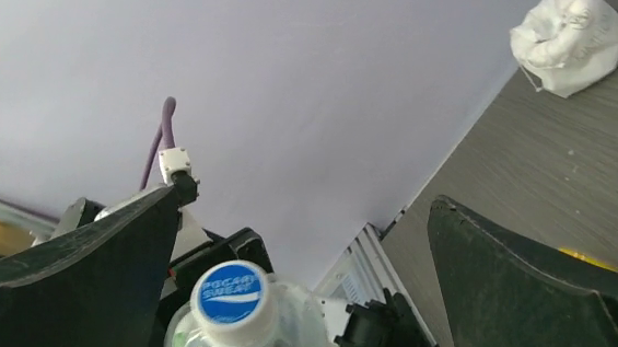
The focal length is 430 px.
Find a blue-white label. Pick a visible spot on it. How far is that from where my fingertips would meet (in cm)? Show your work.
Where the fingertips would meet: at (300, 200), depth ≈ 14.9 cm
Blue-white label: at (233, 291), depth ≈ 15.8 cm
Ahead = object depth - fingertip depth = 15.8 - 14.9 = 0.9 cm
Right of the fingertips ≈ -2.5 cm
Down from the fingertips ≈ 3.5 cm
Straight-line distance = √(ahead² + right² + down²) = √(0.9² + (-2.5)² + 3.5²) = 4.4 cm
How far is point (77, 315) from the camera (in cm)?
8.5
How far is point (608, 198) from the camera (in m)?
0.549
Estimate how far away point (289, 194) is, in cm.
90.8
